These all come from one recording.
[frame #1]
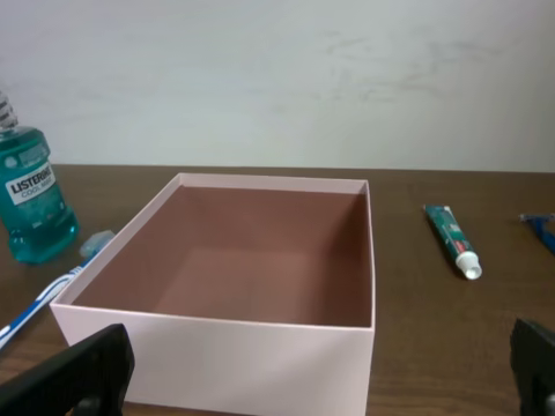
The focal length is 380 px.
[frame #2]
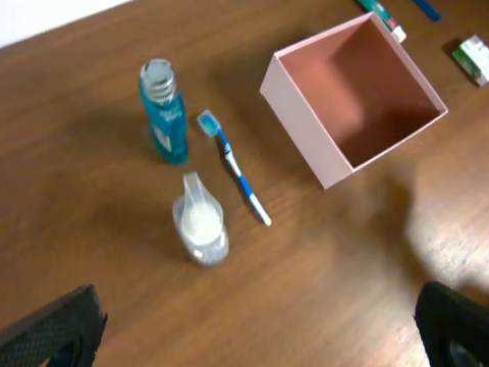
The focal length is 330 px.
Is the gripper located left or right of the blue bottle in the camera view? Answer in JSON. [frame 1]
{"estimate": "right"}
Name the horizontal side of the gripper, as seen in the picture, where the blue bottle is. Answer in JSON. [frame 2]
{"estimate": "left"}
